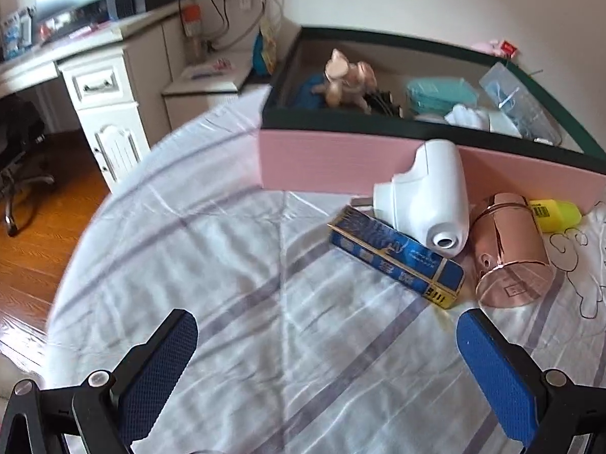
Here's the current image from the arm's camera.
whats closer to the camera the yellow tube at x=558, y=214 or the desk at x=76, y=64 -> yellow tube
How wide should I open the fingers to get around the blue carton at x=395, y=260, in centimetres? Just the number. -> 2.3
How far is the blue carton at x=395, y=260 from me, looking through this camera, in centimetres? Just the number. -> 15.8
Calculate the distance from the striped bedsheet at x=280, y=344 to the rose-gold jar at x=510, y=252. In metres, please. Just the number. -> 0.120
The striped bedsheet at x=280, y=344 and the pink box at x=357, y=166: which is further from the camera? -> pink box
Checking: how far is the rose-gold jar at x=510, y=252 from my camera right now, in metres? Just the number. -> 0.137
